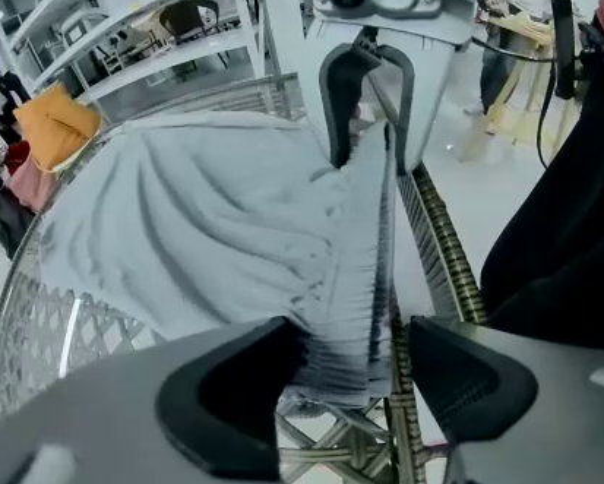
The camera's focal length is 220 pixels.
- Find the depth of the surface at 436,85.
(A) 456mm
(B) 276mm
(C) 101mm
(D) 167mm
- C
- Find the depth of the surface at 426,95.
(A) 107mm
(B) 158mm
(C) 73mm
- A
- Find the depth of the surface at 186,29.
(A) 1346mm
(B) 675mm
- A
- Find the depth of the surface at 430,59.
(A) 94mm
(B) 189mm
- A
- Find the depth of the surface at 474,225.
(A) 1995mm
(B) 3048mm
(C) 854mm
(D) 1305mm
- C
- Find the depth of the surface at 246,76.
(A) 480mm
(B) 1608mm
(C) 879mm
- B
